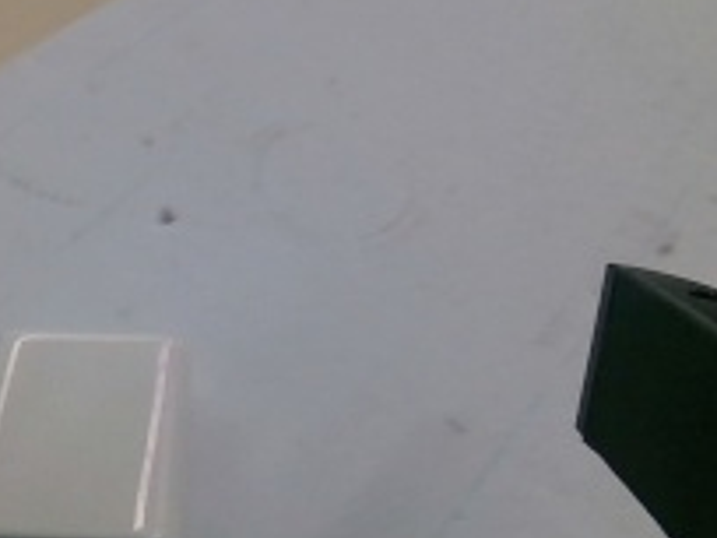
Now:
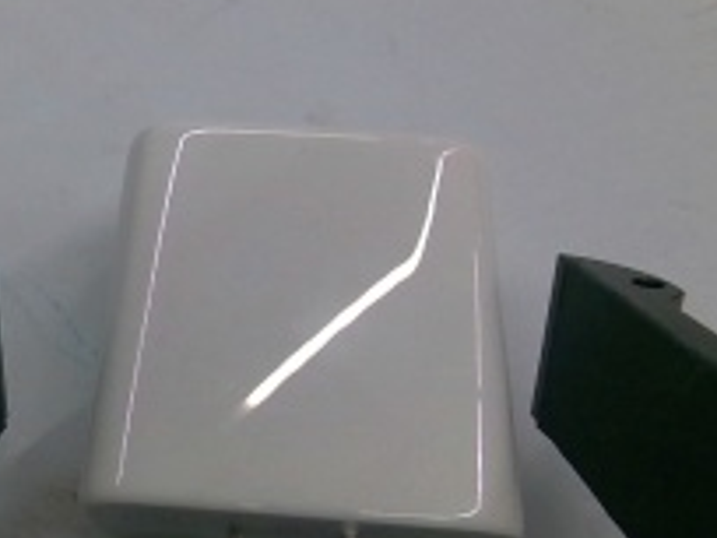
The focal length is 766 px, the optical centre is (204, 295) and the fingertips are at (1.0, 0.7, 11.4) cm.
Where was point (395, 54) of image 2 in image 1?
[177, 270]
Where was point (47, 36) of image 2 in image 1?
out of view
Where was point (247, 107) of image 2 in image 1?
[82, 308]
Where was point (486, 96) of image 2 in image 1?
[232, 296]
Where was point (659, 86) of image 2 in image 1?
[338, 284]
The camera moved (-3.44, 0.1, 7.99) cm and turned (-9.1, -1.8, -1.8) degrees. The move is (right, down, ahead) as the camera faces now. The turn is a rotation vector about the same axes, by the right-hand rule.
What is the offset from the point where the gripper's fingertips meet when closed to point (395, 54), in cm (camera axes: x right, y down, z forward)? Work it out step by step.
Match in image 1: (177, 270)
Lens distortion: small
With the camera's turn undone = (177, 270) rotated by (9.1, 1.8, 1.8) degrees = (204, 146)
Disparity in x = 204 - 395 = -191 px
Pixels from centre = 204 - 204 = 0 px
Depth = (focal length × move right - pixels from centre × move ahead) / disparity = (766 × (-3.44) - 0 × 7.99) / (-191) = (-2635.04 - 0) / (-191) = -2635.04 / (-191) = 13.8 cm
Right of the camera = (x - centre x) × depth / focal length = (395 - 204) × 13.8 / 766 = 3.4 cm
Down from the camera = (y - centre y) × depth / focal length = (54 - 295) × 13.8 / 766 = -4.3 cm
Offset = (right, down, depth) - fingertips = (3.4, -4.3, 13.8) - (1.0, 0.7, 11.4) = (2.4, -5.0, 2.4) cm
Would closing now pinch that exact spot? no
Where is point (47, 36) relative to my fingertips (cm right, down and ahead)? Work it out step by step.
Match in image 1: out of view, so can't triangulate
Depth by eye ≈ 13.8 cm
Right of the camera = (x - centre x) × depth / focal length = (47 - 204) × 13.8 / 766 = -2.8 cm
Down from the camera = (y - centre y) × depth / focal length = (36 - 295) × 13.8 / 766 = -4.7 cm
Offset = (right, down, depth) - fingertips = (-2.8, -4.7, 13.8) - (1.0, 0.7, 11.4) = (-3.8, -5.4, 2.4) cm
Would closing now pinch that exact spot? no
